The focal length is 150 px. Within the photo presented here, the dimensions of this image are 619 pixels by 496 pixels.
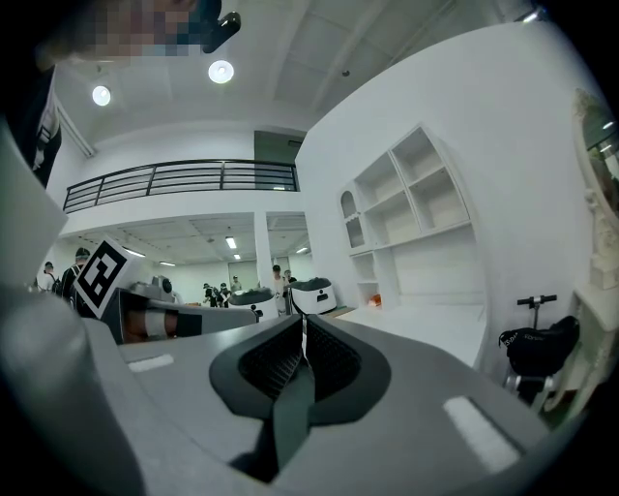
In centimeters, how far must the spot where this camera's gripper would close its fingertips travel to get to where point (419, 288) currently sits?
122.6

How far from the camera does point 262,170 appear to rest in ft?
9.380

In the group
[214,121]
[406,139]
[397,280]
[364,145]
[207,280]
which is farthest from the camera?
[207,280]

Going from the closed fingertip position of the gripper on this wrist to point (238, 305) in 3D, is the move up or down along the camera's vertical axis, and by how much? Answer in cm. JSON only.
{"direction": "down", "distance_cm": 54.9}

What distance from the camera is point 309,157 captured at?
7.973 feet

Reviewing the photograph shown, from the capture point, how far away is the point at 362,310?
116.7 centimetres

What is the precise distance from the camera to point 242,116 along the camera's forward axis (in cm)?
280.8

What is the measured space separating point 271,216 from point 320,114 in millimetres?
3729

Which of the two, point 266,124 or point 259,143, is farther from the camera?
point 259,143

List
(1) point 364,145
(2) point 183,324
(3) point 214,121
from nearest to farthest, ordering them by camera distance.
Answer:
1. (2) point 183,324
2. (1) point 364,145
3. (3) point 214,121

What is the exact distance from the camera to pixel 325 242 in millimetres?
2162

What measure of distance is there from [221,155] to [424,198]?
381.2 centimetres

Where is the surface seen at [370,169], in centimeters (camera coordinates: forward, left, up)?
(103.7, -50.6, 60.2)

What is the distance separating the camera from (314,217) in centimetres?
240.8

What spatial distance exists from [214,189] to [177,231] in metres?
1.264

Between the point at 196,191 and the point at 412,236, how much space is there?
2.963 meters

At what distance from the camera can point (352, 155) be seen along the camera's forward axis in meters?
1.450

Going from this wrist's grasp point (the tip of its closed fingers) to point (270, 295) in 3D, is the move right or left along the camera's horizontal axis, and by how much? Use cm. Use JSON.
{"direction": "left", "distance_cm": 38.7}

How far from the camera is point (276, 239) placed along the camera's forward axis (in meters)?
4.491

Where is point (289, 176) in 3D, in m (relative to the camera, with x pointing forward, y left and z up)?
(3.097, 0.395, 1.523)

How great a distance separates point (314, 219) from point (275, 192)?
0.971 m

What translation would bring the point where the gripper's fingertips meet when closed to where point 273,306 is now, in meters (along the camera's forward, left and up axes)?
(1.376, 0.359, -0.611)

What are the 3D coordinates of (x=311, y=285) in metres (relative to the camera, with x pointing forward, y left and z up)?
(1.733, -0.055, -0.490)

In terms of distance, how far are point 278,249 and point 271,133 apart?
3.632m

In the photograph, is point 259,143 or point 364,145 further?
point 259,143

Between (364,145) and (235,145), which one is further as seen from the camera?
(235,145)

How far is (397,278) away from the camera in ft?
3.662
